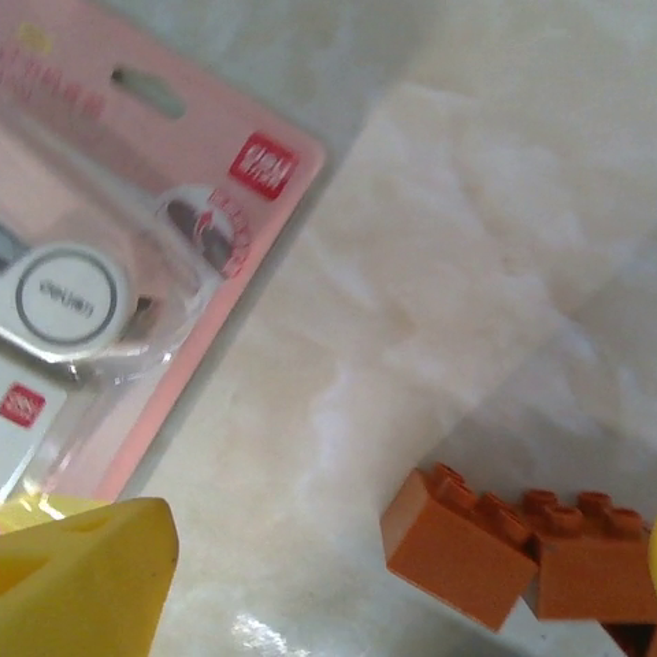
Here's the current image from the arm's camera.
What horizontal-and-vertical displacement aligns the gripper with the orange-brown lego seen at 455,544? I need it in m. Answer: right: 0.010 / down: 0.028
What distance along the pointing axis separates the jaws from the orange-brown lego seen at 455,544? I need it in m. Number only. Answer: 0.022
